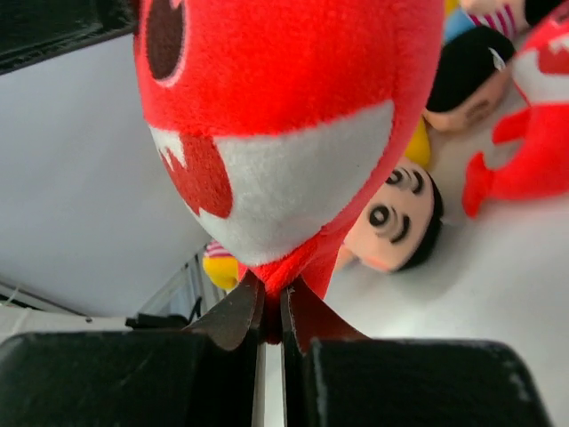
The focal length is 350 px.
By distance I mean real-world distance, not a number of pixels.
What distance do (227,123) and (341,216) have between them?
0.043 metres

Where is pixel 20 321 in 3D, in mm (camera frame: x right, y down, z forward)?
(-263, 105, 343)

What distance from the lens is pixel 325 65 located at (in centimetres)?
7.3

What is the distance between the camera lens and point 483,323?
301 mm

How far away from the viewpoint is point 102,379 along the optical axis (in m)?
0.031

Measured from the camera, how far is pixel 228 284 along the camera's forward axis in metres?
0.562

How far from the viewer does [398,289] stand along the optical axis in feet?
1.225

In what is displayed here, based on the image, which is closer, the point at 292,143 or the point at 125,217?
the point at 292,143

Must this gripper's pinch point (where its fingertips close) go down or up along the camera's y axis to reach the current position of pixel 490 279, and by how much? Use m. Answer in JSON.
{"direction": "down", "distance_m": 0.038}

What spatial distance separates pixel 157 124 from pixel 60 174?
578 mm

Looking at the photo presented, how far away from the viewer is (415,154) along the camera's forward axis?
16.39 inches

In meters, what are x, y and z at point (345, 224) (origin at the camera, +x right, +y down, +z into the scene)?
(0.019, 0.003, 0.107)

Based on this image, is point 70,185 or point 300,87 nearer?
point 300,87

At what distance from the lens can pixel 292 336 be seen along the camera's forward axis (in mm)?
69

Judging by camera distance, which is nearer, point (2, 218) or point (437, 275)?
point (437, 275)

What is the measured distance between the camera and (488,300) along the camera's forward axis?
30.8cm

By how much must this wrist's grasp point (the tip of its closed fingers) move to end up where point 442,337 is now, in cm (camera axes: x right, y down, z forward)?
(14.9, 9.1, 16.8)

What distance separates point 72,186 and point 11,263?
0.618 ft

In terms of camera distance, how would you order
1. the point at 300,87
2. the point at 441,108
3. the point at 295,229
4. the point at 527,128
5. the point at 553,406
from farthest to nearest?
the point at 441,108 > the point at 527,128 > the point at 553,406 > the point at 295,229 > the point at 300,87

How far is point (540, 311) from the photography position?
278mm

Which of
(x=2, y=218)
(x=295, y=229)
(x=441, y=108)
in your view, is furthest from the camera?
(x=2, y=218)

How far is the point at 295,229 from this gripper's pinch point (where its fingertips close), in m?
0.053

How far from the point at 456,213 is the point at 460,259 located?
0.057 meters

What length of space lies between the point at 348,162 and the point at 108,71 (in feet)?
1.795

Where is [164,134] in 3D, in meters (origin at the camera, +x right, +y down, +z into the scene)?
(-0.032, -0.022, 0.093)

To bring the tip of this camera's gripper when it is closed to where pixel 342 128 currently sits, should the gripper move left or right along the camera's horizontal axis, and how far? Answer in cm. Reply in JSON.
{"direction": "right", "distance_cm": 1.7}

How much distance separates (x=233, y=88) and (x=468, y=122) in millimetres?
400
